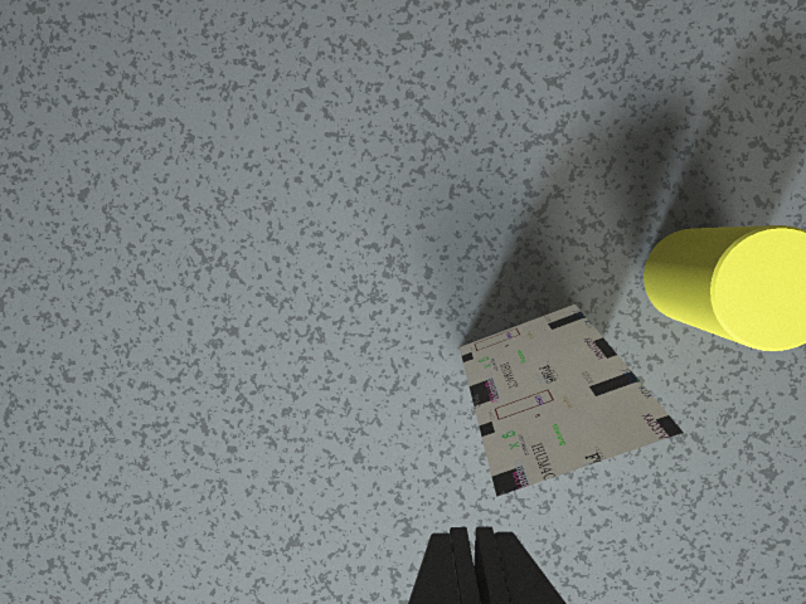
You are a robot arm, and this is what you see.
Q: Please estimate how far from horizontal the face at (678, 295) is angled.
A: 90°
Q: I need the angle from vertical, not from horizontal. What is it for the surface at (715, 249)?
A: 0°
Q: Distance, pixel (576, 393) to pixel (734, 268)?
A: 79 mm
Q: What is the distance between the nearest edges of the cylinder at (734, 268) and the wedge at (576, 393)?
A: 37 mm
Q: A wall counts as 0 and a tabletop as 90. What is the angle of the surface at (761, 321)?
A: 90°
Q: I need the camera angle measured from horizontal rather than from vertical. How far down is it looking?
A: 82°
